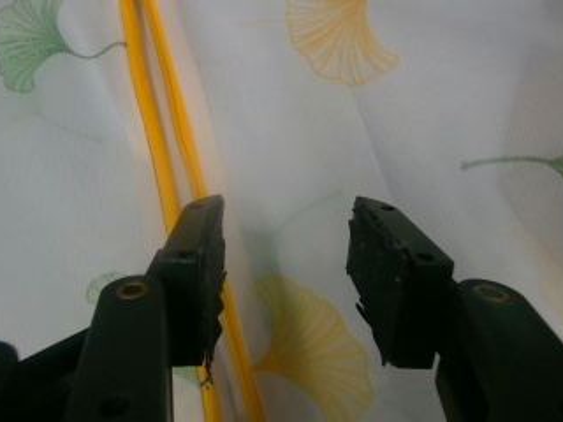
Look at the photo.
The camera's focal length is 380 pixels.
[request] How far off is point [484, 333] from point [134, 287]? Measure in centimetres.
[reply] 5.9 centimetres
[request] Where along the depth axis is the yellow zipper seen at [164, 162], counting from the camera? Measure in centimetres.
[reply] 14.9 centimetres
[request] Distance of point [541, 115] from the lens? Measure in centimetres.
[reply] 15.8 centimetres
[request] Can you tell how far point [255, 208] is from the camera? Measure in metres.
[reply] 0.150 metres
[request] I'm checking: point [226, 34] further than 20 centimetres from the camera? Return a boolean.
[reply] false
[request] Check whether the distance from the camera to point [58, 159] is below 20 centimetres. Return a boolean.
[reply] true
